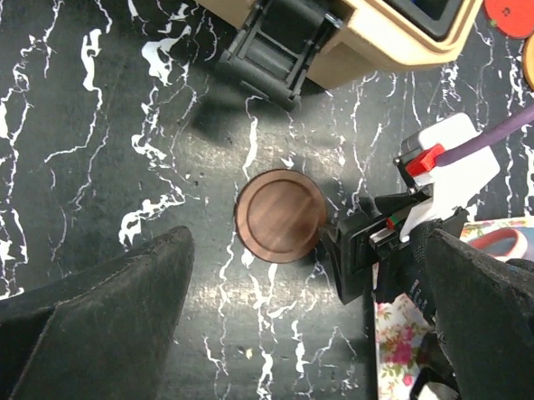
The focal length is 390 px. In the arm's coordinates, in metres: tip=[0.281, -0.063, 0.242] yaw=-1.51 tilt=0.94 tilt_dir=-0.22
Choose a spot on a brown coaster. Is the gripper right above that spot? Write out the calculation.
Brown coaster: at (280, 212)
Where the gripper would land: (223, 209)
Error right in the image ≈ 0.054 m
Error up in the image ≈ -0.003 m
Image right, in the arm's axes = (cos(yaw), sin(yaw)) = (cos(-1.51), sin(-1.51)) = (0.061, -0.998)
Image up, in the arm's axes = (-sin(yaw), cos(yaw)) = (0.998, 0.061)
Move = error right × image right + error up × image up = 0.054 × (0.061, -0.998) + (-0.003) × (0.998, 0.061) = (0.000, -0.054) m
Target = tip + move = (0.281, -0.063) + (0.000, -0.054) = (0.281, -0.117) m
Distance to move = √(0.000² + (-0.054)²) = 0.054 m
Lined up (within 0.02 m)? 0.054 ≥ 0.02, so no
